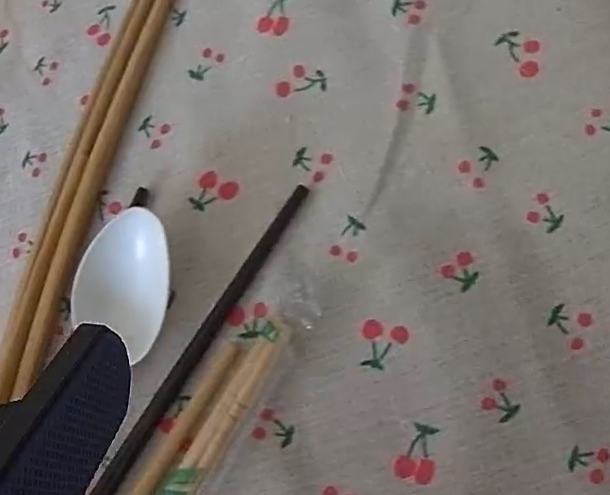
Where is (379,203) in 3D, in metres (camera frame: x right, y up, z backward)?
(0.023, 0.014, -0.214)

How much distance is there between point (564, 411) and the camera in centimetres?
18.2

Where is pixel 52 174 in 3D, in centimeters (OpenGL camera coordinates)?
(-9.7, 2.5, -25.3)

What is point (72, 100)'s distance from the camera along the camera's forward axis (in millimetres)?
259

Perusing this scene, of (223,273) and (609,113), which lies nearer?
(609,113)

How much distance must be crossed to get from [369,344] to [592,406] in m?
0.067

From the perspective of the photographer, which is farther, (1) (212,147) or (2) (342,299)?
(1) (212,147)

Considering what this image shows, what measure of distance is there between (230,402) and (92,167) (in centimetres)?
9.7

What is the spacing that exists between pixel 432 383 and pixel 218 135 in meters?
0.109

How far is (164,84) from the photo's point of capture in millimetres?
248

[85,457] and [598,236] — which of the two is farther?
[598,236]

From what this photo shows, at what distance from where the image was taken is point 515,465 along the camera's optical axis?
183 millimetres

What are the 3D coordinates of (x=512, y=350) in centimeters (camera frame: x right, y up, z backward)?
(5.8, -3.0, -19.1)

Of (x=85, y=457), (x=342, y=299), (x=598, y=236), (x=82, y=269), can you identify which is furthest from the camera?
(x=82, y=269)

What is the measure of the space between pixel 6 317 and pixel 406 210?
0.154 meters

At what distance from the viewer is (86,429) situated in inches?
4.04

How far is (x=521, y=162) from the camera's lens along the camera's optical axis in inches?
7.99

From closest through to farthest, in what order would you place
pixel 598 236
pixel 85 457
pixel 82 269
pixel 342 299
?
pixel 85 457 → pixel 598 236 → pixel 342 299 → pixel 82 269

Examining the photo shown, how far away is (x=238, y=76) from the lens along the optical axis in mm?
239

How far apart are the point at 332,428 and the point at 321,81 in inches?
4.44

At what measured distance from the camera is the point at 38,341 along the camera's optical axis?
23.5cm

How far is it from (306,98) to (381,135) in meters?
0.030

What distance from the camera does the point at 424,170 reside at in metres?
0.212
